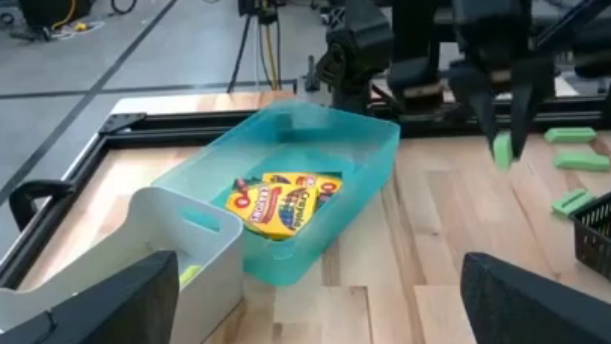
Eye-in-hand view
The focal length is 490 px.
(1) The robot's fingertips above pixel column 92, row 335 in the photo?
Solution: yes
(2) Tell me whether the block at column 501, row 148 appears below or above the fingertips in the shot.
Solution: above
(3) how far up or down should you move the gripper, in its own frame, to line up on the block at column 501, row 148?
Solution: down by 49 millimetres
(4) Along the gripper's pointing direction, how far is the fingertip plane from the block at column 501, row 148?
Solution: 278 millimetres
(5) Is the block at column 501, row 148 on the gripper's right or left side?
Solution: right
